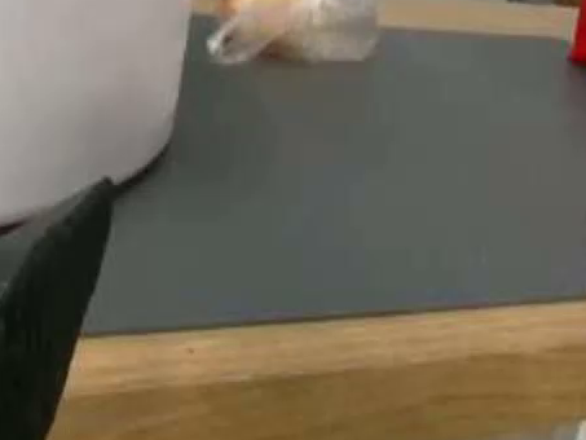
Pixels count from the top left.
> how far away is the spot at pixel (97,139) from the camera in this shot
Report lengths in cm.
Looks like 19 centimeters.
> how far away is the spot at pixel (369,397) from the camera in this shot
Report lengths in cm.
Looks like 16 centimeters.
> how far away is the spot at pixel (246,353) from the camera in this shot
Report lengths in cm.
Looks like 16 centimeters.
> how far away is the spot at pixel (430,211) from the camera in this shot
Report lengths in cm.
Looks like 24 centimeters.
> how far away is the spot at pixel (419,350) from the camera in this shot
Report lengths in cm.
Looks like 17 centimeters.
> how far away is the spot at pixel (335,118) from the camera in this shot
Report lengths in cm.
Looks like 32 centimeters.
